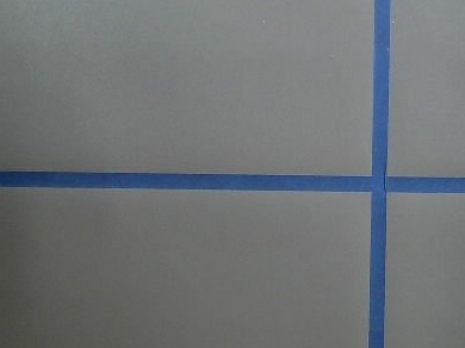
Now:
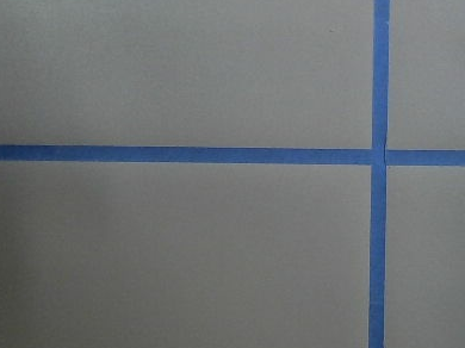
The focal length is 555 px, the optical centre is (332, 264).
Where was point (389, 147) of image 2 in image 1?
[389, 174]
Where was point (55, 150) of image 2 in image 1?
[54, 177]
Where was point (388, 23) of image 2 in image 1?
[388, 50]
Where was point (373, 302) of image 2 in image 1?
[373, 328]
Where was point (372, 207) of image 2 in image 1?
[372, 234]
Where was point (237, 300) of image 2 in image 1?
[237, 327]
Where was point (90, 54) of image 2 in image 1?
[89, 80]
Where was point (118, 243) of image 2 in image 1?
[118, 270]
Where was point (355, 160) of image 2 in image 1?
[356, 187]
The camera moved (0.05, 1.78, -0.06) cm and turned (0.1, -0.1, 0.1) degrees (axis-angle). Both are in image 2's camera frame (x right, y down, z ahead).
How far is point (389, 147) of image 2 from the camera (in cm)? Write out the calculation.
In image 1: (389, 174)
Lens distortion: small
Corrected for the turn = (389, 174) rotated by (-0.1, 0.1, -0.1) degrees = (390, 175)
Parallax in y = 175 - 147 = 28 px
Pixels from centre = 175 - 264 = -89 px
Depth = (focal length * move down - pixels from centre * move ahead) / parallax = (555 * 1.78 - (-89) * (-0.06)) / 28 = (987.9 - 5.34) / 28 = 982.56 / 28 = 35.1 cm
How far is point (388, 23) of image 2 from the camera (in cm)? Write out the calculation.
In image 1: (388, 50)
Lens distortion: small
Corrected for the turn = (388, 50) rotated by (-0.1, 0.1, -0.1) degrees = (389, 51)
Parallax in y = 51 - 23 = 28 px
Pixels from centre = 51 - 264 = -213 px
Depth = (focal length * move down - pixels from centre * move ahead) / parallax = (555 * 1.78 - (-213) * (-0.06)) / 28 = (987.9 - 12.78) / 28 = 975.12 / 28 = 34.8 cm
